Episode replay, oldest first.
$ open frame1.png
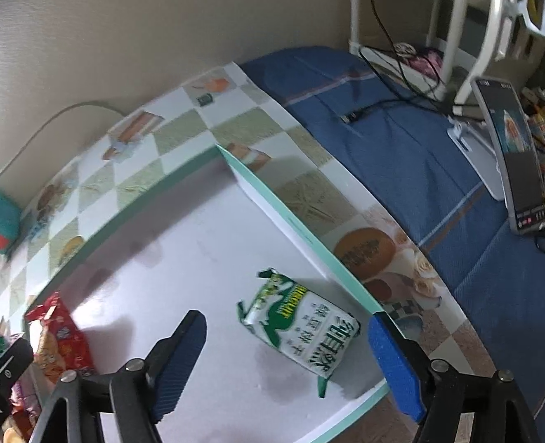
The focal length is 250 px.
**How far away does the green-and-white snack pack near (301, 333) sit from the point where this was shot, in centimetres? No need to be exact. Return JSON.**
{"value_cm": 13}

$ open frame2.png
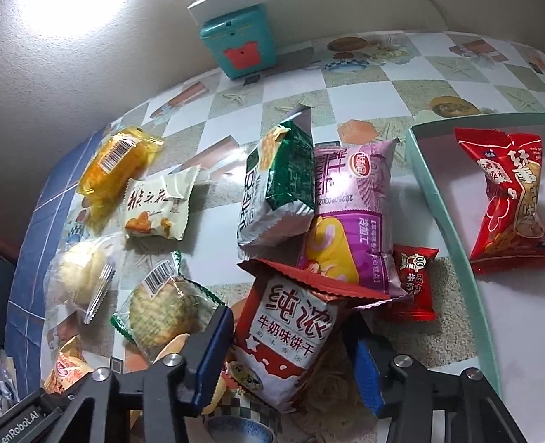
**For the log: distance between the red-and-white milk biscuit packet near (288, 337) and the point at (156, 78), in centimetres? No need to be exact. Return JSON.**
{"value_cm": 43}

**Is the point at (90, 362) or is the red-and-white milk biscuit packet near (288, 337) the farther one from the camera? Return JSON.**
{"value": "point at (90, 362)"}

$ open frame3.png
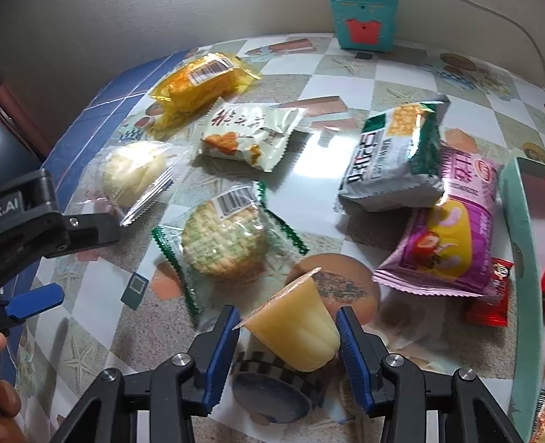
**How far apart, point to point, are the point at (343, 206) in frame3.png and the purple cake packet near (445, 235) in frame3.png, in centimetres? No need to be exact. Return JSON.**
{"value_cm": 6}

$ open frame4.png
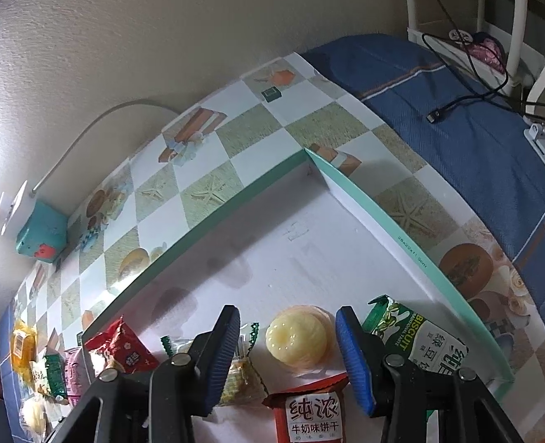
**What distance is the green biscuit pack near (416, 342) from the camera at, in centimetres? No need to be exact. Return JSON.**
{"value_cm": 11}

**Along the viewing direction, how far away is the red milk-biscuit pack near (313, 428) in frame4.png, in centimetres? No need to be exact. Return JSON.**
{"value_cm": 11}

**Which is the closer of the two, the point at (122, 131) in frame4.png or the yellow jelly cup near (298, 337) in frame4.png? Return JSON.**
{"value": "yellow jelly cup near (298, 337) in frame4.png"}

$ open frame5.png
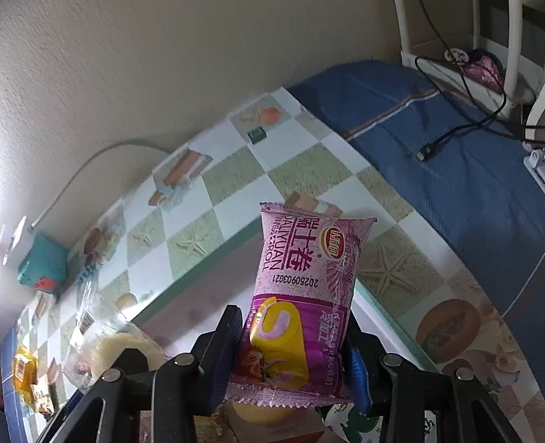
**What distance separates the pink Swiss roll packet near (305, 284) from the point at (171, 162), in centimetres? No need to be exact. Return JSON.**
{"value_cm": 30}

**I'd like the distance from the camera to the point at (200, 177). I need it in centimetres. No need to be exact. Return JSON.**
{"value_cm": 30}

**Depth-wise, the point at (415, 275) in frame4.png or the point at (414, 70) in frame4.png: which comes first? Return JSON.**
{"value": "point at (415, 275) in frame4.png"}

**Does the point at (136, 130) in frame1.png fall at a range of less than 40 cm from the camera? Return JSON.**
{"value": true}

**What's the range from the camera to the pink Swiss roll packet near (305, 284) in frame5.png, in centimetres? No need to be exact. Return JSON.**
{"value_cm": 10}

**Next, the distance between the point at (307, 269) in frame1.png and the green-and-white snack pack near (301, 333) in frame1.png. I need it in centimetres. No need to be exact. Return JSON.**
{"value_cm": 6}

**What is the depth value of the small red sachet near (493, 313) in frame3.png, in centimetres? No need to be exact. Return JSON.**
{"value_cm": 9}

